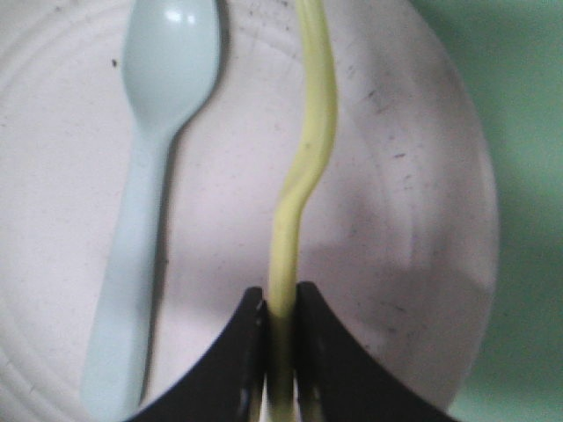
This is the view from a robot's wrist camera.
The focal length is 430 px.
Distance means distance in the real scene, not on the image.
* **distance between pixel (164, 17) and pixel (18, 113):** 0.064 m.
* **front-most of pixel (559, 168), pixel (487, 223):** Pixel (487, 223).
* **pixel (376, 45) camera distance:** 0.129 m.
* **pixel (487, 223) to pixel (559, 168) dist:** 0.042 m.
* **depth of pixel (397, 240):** 0.139 m.
